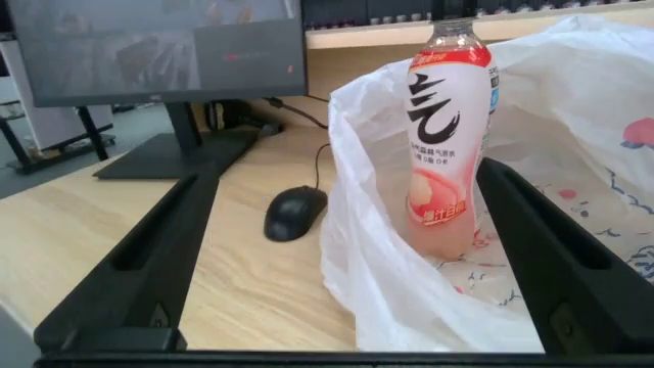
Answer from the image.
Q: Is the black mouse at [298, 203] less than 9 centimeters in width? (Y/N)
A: Y
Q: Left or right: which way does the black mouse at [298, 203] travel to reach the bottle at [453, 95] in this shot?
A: right
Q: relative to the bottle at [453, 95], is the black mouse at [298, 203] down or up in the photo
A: down
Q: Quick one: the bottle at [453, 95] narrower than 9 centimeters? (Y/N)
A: Y
